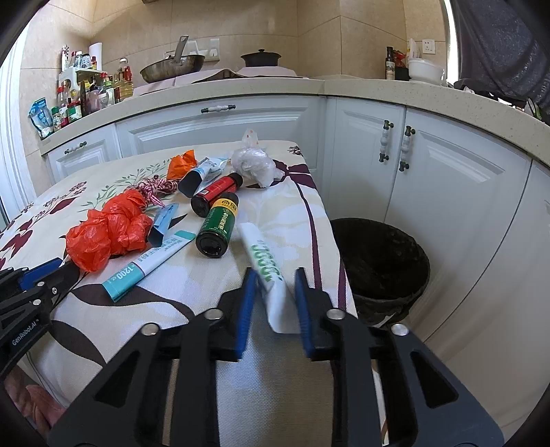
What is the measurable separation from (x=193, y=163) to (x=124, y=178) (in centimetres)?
17.4

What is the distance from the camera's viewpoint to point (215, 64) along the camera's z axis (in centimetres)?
94.0

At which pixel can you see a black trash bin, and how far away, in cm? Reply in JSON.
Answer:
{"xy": [413, 285], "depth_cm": 37.8}

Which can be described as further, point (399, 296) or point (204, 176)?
point (399, 296)

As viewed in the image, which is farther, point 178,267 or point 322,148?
point 322,148

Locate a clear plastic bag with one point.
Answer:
[254,162]

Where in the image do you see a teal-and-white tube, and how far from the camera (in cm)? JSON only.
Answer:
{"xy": [148, 265], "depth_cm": 12.9}

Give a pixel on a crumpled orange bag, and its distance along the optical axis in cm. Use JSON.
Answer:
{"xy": [110, 230], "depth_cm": 12.9}

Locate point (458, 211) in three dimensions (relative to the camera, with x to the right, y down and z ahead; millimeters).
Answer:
(385, -21, 326)

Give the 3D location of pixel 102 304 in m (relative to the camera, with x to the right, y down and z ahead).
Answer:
(-0.123, 0.058, 0.104)

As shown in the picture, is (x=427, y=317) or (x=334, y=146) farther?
(x=334, y=146)

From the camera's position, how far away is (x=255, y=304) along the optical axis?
11.5cm

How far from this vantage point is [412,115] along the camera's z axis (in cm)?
38.6

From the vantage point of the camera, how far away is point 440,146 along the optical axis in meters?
0.337

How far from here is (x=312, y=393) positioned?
0.071 meters

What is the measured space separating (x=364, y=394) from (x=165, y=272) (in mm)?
141

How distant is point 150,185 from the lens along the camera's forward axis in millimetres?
218

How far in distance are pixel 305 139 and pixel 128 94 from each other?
0.890 meters

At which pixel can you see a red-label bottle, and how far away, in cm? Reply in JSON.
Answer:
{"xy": [217, 193], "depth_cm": 19.7}

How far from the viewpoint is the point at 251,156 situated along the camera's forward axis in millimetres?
215

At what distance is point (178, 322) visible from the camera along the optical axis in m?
0.103

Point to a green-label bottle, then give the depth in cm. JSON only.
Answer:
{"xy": [220, 224], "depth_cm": 14.8}

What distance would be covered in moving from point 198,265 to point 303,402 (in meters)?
0.111
